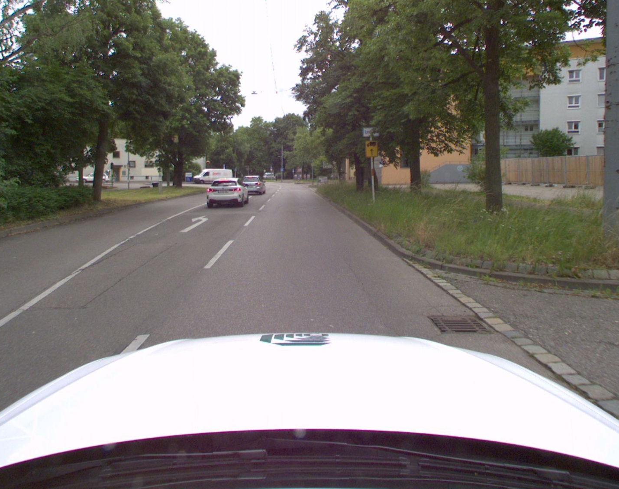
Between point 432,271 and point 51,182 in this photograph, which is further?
point 51,182

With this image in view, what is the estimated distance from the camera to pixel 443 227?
316 inches

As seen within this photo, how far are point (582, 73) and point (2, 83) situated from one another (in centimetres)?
5141

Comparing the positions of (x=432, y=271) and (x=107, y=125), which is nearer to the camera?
(x=432, y=271)

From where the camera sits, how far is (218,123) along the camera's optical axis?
4075 centimetres

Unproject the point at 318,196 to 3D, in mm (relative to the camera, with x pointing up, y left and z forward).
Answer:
(3441, -551, 29683)

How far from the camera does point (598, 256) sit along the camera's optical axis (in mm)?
5991

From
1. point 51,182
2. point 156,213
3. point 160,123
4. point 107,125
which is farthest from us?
point 107,125

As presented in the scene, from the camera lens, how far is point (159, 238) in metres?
10.6

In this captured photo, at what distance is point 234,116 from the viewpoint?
131 feet

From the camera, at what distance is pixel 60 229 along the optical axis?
41.6 ft

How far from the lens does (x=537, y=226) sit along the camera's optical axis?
24.6 ft

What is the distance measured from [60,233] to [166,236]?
3409mm

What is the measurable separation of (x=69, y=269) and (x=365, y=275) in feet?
16.5

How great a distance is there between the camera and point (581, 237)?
6212 mm

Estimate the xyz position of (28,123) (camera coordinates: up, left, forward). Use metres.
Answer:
(4.02, 9.60, 13.35)

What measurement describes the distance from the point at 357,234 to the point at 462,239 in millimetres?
4020

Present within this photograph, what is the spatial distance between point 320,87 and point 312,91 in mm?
1271

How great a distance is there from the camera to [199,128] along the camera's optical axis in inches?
1387

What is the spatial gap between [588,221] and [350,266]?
356cm

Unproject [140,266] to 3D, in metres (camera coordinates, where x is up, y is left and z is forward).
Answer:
(-0.36, 3.02, 7.45)

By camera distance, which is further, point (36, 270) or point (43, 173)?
point (43, 173)

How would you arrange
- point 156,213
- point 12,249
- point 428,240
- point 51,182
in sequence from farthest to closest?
point 156,213 → point 51,182 → point 12,249 → point 428,240
